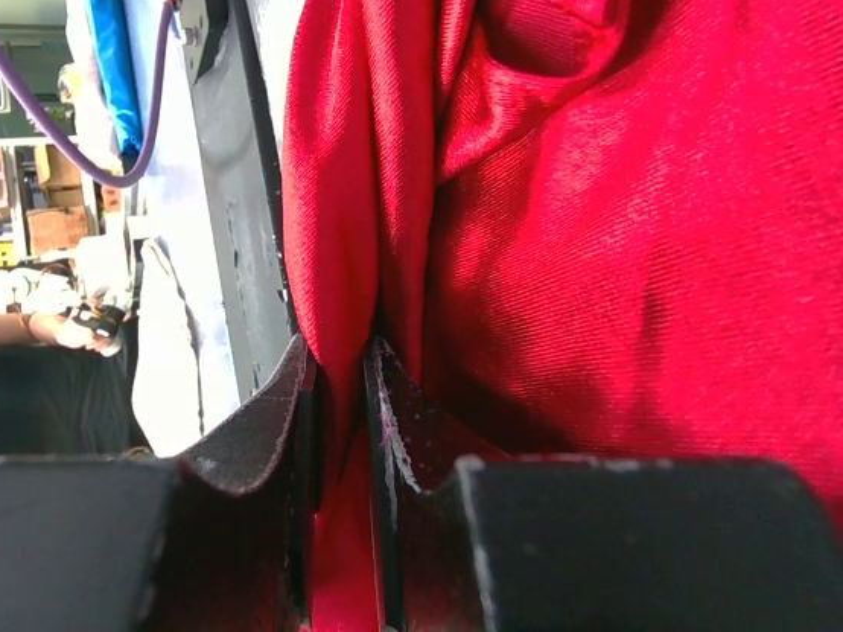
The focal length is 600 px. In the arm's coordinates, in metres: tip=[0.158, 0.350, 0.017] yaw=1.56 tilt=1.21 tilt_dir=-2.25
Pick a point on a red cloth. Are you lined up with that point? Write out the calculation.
Red cloth: pixel (563, 153)
Where the gripper would land if lowered straight down: (400, 340)
Offset right in the picture: about 0.052 m
Offset up in the picture: about 0.052 m
Picture right, in the arm's axes = (cos(yaw), sin(yaw)) = (cos(1.56), sin(1.56)) = (0.011, 1.000)
Picture up, in the arm's axes = (-sin(yaw), cos(yaw)) = (-1.000, 0.011)
Move = offset right * picture right + offset up * picture up = 0.052 * (0.011, 1.000) + 0.052 * (-1.000, 0.011) = (-0.051, 0.053) m
New position = tip + move = (0.158, 0.350) + (-0.051, 0.053) = (0.107, 0.403) m
Distance to move = sqrt((-0.051)^2 + 0.053^2) = 0.074 m
Lined up (within 0.02 m)? 0.074 >= 0.02, so no
